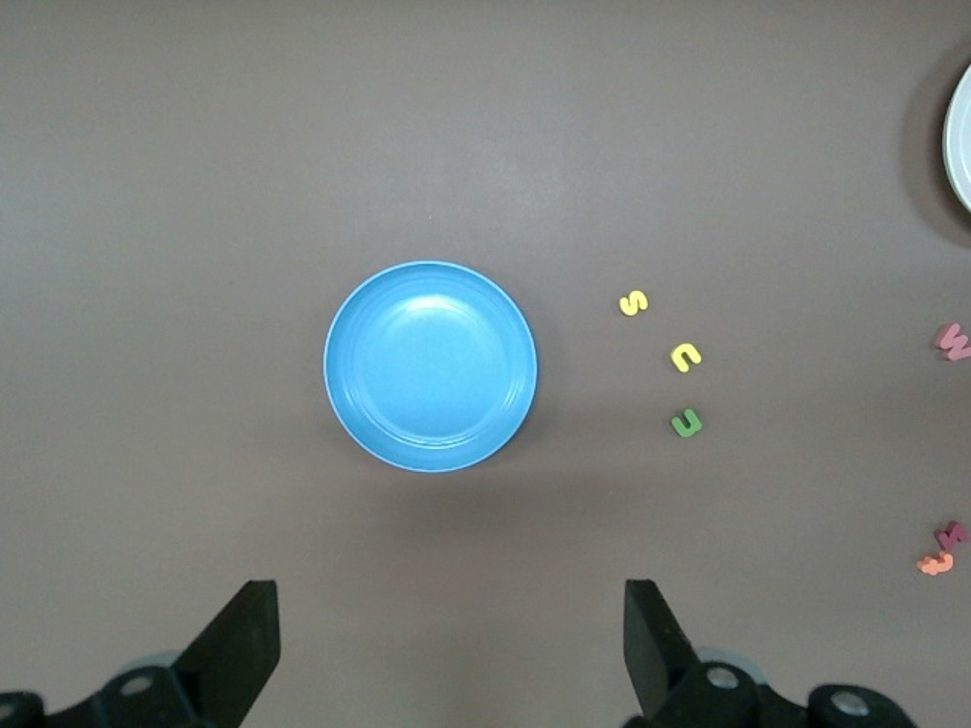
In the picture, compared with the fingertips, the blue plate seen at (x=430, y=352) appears higher.
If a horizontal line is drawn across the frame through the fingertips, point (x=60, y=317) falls above it.
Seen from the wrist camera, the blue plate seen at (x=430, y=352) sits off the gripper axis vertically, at 4.4 centimeters up.
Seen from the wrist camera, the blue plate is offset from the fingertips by 4.8 centimeters left.
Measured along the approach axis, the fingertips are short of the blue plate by 40.3 centimeters.
